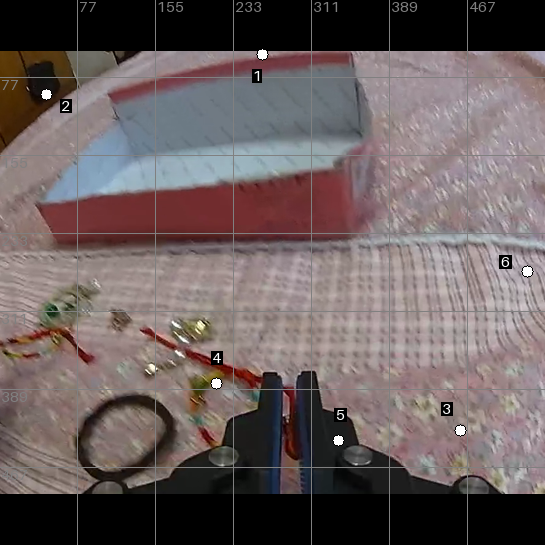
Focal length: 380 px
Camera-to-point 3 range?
5 inches
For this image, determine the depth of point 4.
7 inches
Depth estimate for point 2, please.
74 inches
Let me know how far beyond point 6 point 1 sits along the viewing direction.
19 inches
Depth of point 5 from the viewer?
3 inches
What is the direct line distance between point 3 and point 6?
5 inches
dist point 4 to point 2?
98 inches
